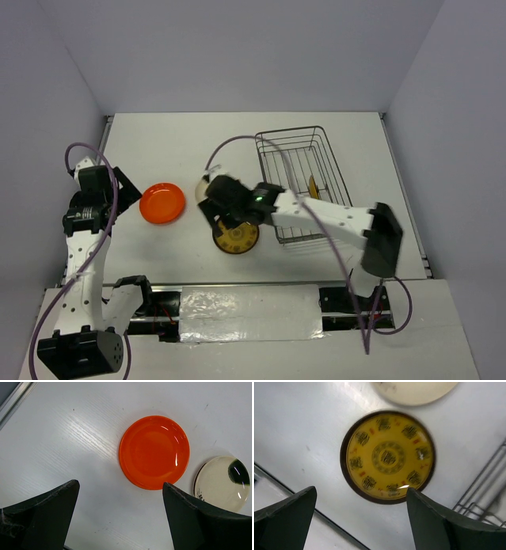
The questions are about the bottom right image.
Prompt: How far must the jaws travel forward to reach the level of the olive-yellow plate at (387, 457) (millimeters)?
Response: 124 mm forward.

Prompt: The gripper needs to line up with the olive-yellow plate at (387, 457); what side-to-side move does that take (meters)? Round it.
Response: My estimate is 0.04 m right.

